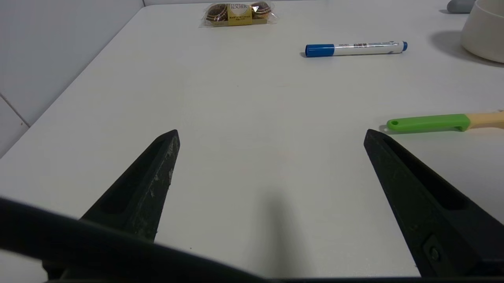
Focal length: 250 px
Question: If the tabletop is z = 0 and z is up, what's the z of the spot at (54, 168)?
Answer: 0 cm.

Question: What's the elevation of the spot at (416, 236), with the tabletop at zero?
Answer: 10 cm.

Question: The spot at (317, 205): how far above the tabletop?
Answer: 0 cm.

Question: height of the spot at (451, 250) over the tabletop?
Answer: 11 cm.

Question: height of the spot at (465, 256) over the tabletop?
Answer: 11 cm.

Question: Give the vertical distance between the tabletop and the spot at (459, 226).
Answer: 11 cm.

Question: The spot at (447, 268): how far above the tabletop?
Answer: 10 cm.

